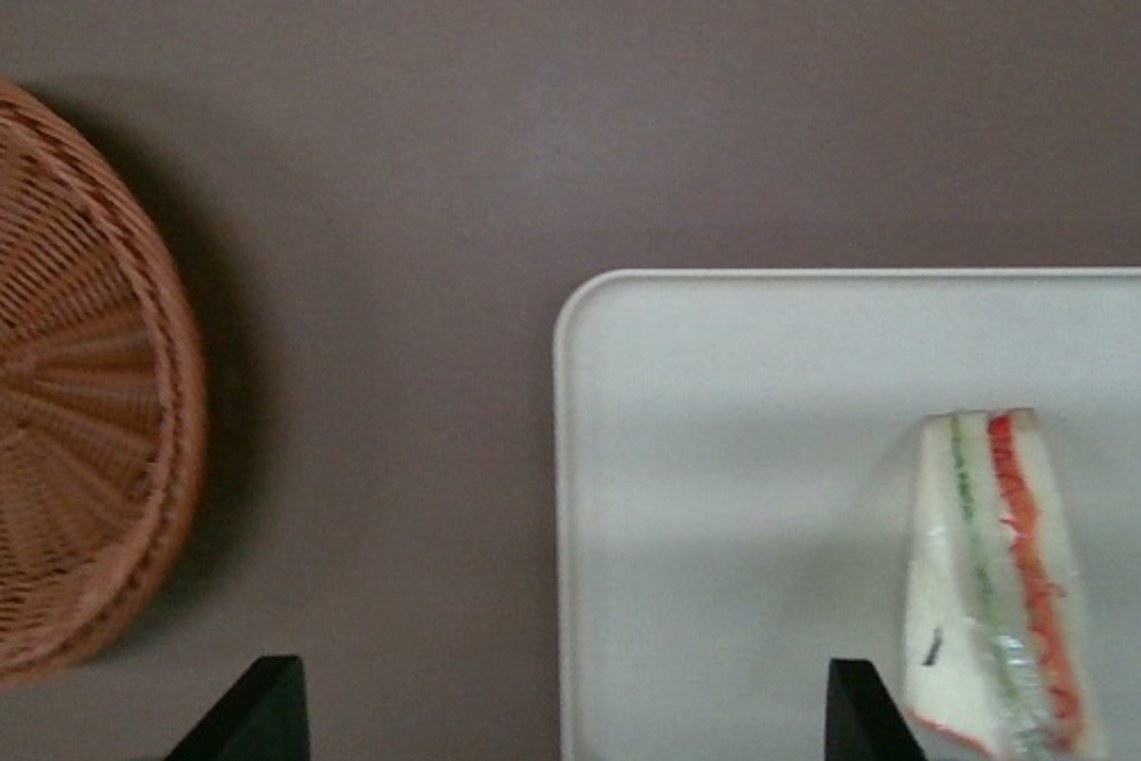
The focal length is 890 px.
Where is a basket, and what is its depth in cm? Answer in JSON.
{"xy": [53, 361], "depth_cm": 42.0}
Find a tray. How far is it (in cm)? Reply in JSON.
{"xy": [741, 408], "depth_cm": 40.3}
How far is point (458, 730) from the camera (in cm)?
44.1
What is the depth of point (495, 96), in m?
0.394
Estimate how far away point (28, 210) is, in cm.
41.1
